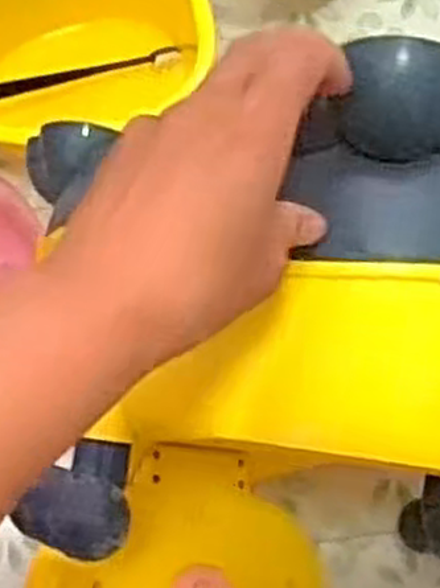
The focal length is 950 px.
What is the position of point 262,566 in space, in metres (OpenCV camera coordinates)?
(0.029, 0.186, 0.637)

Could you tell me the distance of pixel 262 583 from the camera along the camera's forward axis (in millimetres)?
632

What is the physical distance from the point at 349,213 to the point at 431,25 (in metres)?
0.492

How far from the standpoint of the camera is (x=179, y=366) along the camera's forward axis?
0.415m

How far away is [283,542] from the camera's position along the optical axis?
659mm

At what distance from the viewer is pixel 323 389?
0.392 metres

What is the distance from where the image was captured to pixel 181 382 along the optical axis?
0.416 metres

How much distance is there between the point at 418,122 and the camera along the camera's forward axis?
38.3 centimetres

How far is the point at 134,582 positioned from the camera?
1.884 ft

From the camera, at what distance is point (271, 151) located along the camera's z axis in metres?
0.306

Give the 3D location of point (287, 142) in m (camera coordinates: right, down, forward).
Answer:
(0.022, -0.049, 0.314)

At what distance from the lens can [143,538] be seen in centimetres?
58.4

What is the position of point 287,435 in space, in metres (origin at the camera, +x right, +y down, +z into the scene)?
(0.028, 0.060, 0.397)
